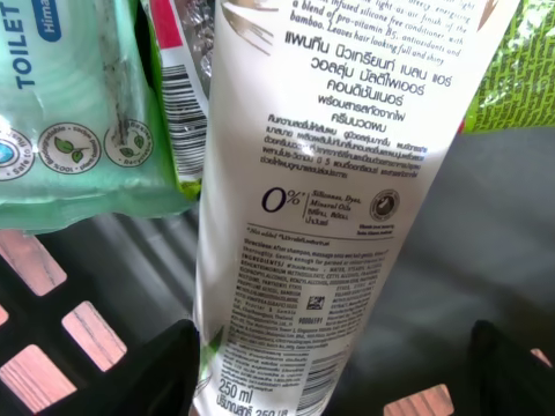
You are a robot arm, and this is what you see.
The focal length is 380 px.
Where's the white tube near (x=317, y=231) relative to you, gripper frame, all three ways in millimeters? 2mm to the left, 29mm up and 5mm forward in the gripper frame.
